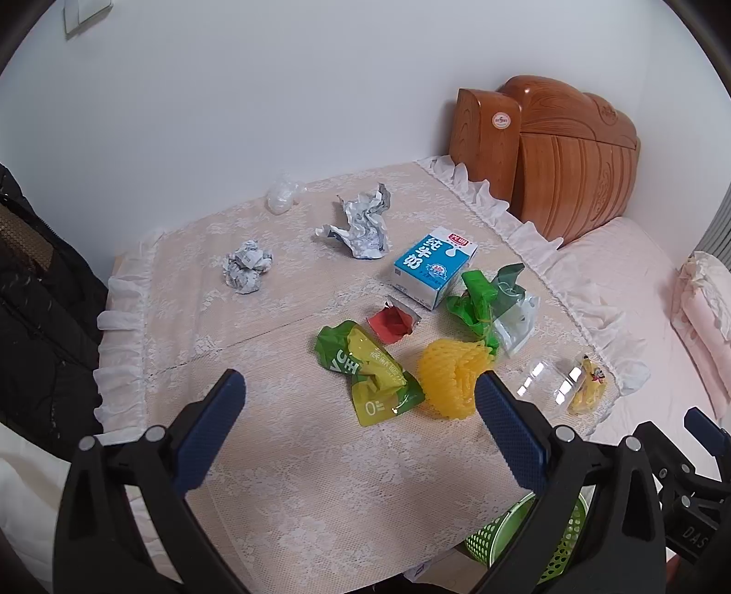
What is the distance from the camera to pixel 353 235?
0.373 m

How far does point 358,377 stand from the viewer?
0.865 feet

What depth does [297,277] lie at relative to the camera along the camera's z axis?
370 mm

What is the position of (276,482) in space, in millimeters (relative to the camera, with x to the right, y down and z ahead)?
(-82, 173, 213)

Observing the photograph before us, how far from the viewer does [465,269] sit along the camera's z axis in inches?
13.90

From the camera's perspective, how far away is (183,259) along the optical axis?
391mm

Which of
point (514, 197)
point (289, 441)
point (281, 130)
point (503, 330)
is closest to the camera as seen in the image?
point (289, 441)

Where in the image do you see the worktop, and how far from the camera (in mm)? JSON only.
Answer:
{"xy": [282, 482], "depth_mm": 214}

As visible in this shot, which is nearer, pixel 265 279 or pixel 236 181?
pixel 265 279

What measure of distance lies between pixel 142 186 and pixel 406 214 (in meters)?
0.476

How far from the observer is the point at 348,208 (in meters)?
0.394

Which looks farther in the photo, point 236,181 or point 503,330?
point 236,181

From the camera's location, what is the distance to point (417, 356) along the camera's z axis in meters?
0.299

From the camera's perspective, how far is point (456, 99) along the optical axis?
1.608 ft

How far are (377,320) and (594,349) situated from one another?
11.91 inches

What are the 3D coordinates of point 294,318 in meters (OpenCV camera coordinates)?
(-0.084, 0.025, 0.331)

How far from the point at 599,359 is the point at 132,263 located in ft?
2.483

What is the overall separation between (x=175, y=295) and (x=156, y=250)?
0.142 meters
